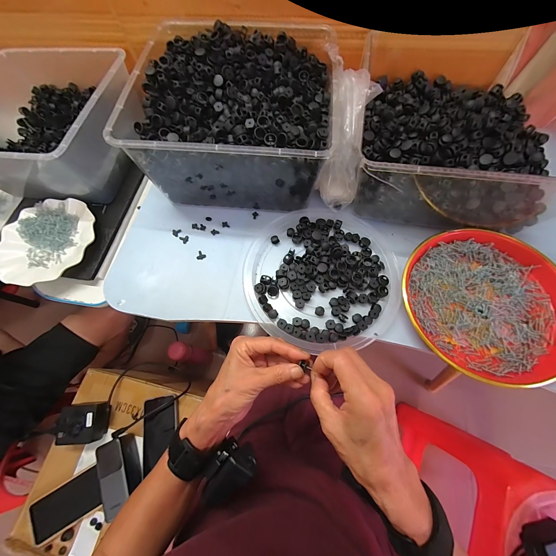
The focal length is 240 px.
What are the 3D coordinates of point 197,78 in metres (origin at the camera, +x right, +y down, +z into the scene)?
(-0.126, -0.313, 0.382)

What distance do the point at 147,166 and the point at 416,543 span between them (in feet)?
1.681

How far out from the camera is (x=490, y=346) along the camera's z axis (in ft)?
1.082

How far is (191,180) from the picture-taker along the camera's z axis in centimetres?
45.5

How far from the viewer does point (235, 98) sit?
1.225ft

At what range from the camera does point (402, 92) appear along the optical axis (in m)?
0.433

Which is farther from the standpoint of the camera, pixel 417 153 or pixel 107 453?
pixel 107 453

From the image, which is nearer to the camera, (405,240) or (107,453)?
(405,240)

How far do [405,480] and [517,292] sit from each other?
317 millimetres

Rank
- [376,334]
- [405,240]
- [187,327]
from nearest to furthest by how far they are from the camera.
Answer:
[376,334] < [405,240] < [187,327]

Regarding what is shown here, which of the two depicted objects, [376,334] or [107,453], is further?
[107,453]

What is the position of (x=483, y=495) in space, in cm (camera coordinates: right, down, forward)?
(42.3, 44.8, 50.2)

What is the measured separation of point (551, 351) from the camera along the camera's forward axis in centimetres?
32.1

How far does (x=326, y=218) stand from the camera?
16.43 inches

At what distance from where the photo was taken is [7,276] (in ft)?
1.435

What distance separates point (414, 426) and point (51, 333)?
1.032m

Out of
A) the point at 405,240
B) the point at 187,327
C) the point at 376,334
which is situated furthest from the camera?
the point at 187,327

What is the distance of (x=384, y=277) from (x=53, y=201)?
2.159 feet

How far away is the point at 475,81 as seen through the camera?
1.428 feet

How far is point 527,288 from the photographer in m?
0.356

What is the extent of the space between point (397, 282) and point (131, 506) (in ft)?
1.392

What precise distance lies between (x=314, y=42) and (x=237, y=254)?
385 mm

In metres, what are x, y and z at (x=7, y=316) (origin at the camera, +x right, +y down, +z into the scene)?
(-1.210, 0.174, 1.090)
